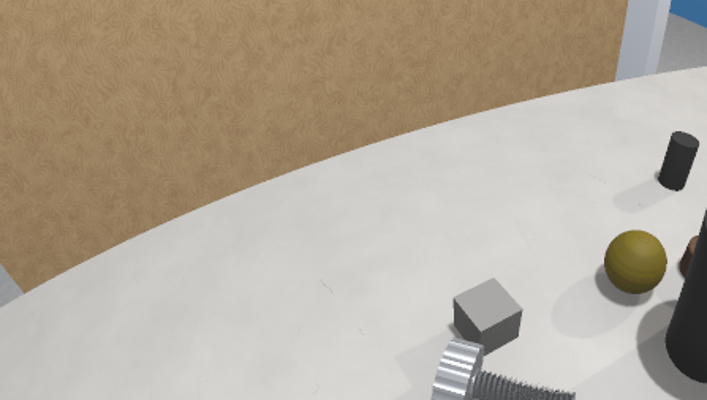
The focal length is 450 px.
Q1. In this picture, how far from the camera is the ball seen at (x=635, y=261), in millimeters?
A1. 211mm

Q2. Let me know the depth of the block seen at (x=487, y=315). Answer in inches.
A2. 8.4in

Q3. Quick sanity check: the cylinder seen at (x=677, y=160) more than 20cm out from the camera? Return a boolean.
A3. true

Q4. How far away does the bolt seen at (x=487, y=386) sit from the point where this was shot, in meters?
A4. 0.183m

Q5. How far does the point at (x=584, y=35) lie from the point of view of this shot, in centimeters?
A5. 71.3cm

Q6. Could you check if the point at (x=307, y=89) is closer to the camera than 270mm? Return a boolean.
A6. false

